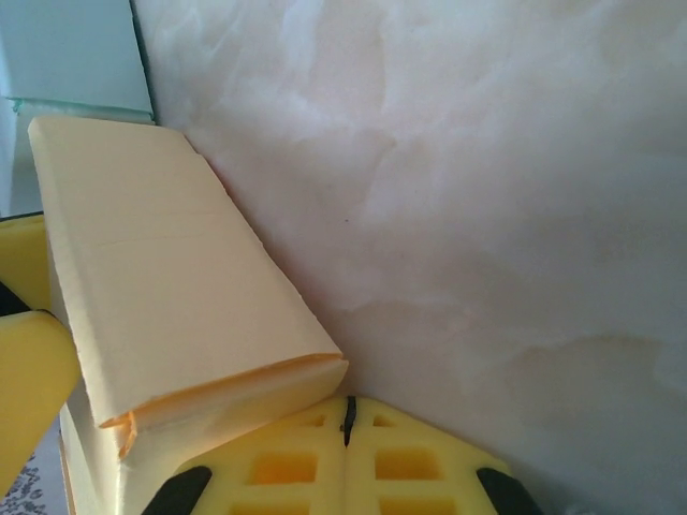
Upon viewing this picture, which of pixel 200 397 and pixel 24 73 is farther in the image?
pixel 24 73

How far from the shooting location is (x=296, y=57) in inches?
3.59

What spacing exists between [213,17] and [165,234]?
65mm

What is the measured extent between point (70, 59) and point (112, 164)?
2.17 inches

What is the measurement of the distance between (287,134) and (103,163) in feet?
0.156

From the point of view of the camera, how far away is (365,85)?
0.078 m

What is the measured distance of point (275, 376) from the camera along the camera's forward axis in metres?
0.076

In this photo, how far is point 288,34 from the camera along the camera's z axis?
3.63 inches

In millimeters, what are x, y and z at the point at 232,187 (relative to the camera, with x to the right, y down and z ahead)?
(-32, -22, 121)

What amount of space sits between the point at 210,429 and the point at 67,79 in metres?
0.123

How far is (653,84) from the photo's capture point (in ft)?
0.154

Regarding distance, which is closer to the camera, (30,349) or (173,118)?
(30,349)

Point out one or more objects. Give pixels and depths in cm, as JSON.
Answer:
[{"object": "box", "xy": [161, 279], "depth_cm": 8.1}]

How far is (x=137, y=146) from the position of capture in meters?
0.116

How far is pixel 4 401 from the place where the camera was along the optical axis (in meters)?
0.074

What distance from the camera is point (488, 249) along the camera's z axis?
0.214 feet

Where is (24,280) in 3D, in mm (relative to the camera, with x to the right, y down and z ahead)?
(-117, 7, 153)

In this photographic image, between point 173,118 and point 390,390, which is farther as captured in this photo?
point 173,118
